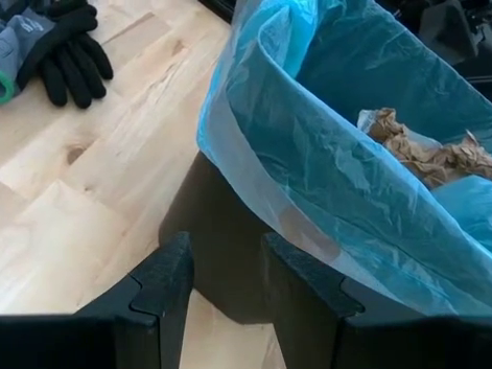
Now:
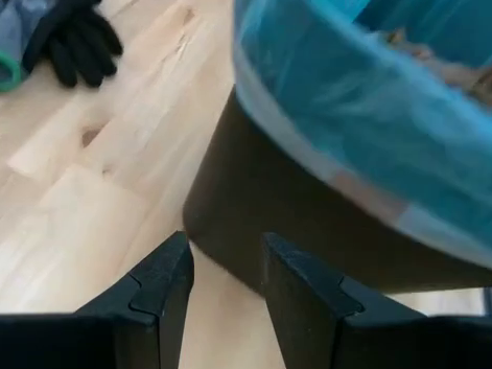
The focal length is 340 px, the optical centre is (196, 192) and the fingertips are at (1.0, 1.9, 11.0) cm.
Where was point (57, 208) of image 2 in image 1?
[39, 222]
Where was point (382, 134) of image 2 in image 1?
[324, 182]
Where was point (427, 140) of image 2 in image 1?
[363, 194]
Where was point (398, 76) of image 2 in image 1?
[344, 133]
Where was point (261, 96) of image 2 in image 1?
[227, 140]
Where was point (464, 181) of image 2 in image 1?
[388, 232]
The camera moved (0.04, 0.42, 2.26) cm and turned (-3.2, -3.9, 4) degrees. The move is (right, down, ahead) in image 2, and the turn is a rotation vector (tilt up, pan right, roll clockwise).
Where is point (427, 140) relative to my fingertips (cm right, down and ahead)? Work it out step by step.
In image 1: (363, 194)
Lens distortion: small
With the camera's turn undone = (363, 194) rotated by (3.2, 3.9, -4) degrees = (392, 162)
Disparity in x = 392 - 427 = -35 px
Pixels from centre = 392 - 196 = 196 px
Depth = (focal length · move right - pixels from centre · move ahead) / disparity = (340 · 0.04 - 196 · 2.26) / (-35) = (13.6 - 442.96) / (-35) = -429.36 / (-35) = 12.3 cm
Right of the camera = (x - centre x) · depth / focal length = (427 - 196) · 12.3 / 340 = 8.4 cm
Down from the camera = (y - centre y) · depth / focal length = (140 - 192) · 12.3 / 340 = -1.9 cm
From the fingertips = (right, down, depth) - fingertips = (8.4, -1.9, 12.3) - (1.0, 1.9, 11.0) = (7.4, -3.8, 1.3) cm
Is that point where the fingertips would close? no
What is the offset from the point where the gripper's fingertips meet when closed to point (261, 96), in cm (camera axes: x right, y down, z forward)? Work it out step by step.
In image 1: (227, 140)
Lens distortion: small
With the camera's turn undone = (227, 140) rotated by (3.2, 3.9, -4) degrees = (246, 117)
Disparity in y = 117 - 96 = 21 px
Pixels from centre = 117 - 192 = -75 px
Depth = (focal length · move down - pixels from centre · move ahead) / disparity = (340 · 0.42 - (-75) · 2.26) / 21 = (142.8 - (-169.5)) / 21 = 312.3 / 21 = 14.9 cm
Right of the camera = (x - centre x) · depth / focal length = (261 - 196) · 14.9 / 340 = 2.8 cm
Down from the camera = (y - centre y) · depth / focal length = (96 - 192) · 14.9 / 340 = -4.2 cm
From the fingertips = (right, down, depth) - fingertips = (2.8, -4.2, 14.9) - (1.0, 1.9, 11.0) = (1.8, -6.1, 3.9) cm
Is that point where the fingertips would close? no
